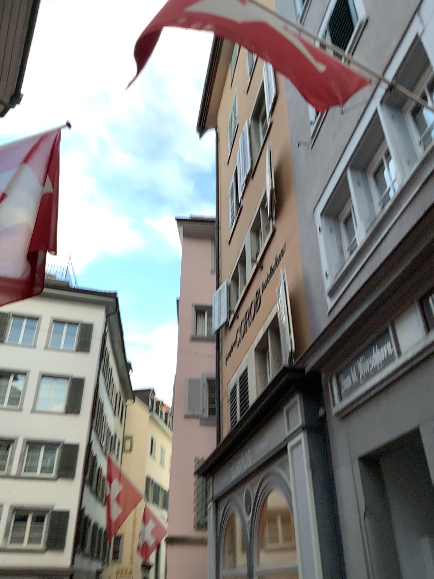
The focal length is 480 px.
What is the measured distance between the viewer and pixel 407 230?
133 inches

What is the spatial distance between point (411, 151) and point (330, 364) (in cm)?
210

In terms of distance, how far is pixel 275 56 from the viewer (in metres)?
2.12

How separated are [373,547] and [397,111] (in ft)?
12.3

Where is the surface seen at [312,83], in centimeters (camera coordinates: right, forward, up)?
(43, 213, 89)

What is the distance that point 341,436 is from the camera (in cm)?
456

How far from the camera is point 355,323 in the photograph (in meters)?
4.32

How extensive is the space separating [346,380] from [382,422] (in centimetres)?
62

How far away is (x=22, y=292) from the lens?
339cm

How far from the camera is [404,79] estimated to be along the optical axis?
4.25 meters

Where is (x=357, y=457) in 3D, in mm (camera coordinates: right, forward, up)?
(1273, 4344, -1562)

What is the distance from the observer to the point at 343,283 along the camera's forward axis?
15.3 ft

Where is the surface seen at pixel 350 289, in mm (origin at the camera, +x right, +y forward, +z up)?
(1169, 4188, -51)

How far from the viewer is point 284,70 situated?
6.86 feet

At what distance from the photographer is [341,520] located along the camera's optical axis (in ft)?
14.4
